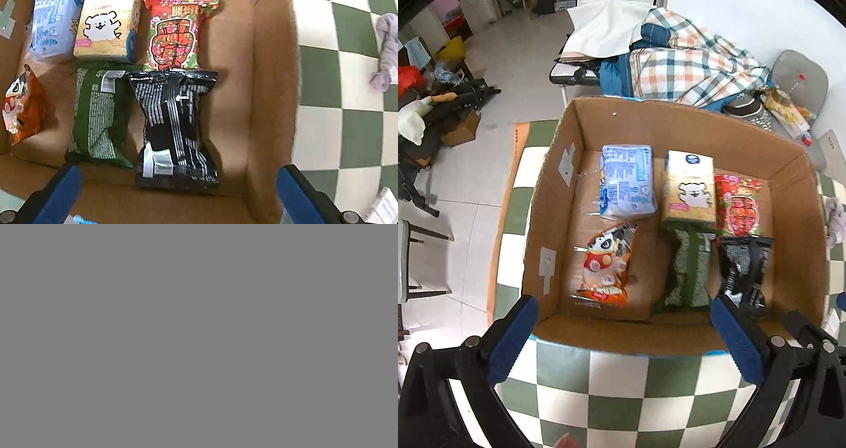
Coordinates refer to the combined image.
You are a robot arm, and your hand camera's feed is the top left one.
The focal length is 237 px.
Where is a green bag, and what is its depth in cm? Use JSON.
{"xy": [102, 118], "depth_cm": 21.6}
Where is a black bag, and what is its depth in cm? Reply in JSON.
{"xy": [176, 130], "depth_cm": 21.2}
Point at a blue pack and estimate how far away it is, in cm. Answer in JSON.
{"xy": [52, 26], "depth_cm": 23.8}
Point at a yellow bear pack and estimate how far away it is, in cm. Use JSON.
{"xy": [109, 22], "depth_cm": 22.9}
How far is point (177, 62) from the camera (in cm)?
22.8
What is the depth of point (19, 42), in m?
0.282
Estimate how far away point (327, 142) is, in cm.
23.7
